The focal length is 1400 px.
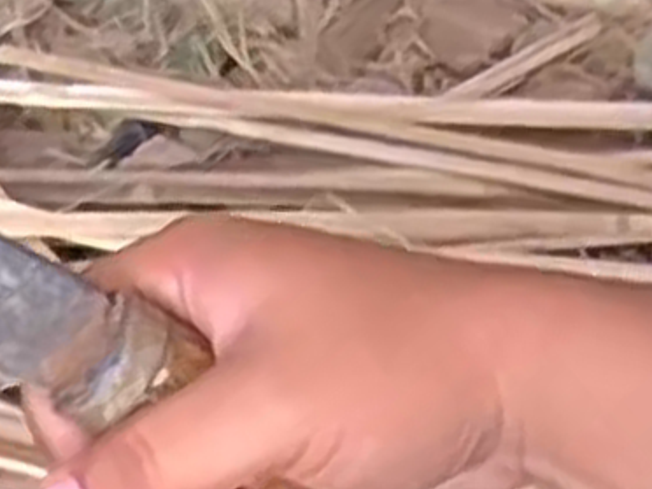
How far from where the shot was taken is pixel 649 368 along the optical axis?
316 millimetres

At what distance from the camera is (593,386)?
1.045 feet

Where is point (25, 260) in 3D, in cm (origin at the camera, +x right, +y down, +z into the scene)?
(-6.8, 0.4, 31.3)

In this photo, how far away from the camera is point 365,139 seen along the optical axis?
36.55 inches

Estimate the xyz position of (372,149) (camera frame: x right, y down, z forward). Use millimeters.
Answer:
(31, -63, 930)

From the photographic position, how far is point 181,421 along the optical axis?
0.996ft

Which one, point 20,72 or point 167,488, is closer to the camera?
point 167,488

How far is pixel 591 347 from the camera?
317 millimetres

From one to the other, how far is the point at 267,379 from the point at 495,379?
2.07 inches

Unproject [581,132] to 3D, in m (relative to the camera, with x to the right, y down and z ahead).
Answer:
(0.168, -0.074, 0.940)

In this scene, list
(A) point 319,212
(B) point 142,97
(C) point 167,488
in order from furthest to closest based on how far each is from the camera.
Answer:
1. (B) point 142,97
2. (A) point 319,212
3. (C) point 167,488

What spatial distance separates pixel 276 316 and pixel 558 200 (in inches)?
24.07

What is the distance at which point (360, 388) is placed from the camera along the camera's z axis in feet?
0.988

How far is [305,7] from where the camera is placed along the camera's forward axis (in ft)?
3.452

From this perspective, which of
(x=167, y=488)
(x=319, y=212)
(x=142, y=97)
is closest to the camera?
(x=167, y=488)

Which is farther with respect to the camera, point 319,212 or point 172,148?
point 172,148

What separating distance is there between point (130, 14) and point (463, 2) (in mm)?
249

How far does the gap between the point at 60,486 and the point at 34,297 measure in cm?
4.3

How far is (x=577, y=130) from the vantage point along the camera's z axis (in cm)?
93.9

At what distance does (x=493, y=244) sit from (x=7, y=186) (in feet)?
1.052

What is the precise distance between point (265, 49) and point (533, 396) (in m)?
0.737

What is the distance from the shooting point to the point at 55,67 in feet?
3.216

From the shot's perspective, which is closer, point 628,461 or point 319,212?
point 628,461
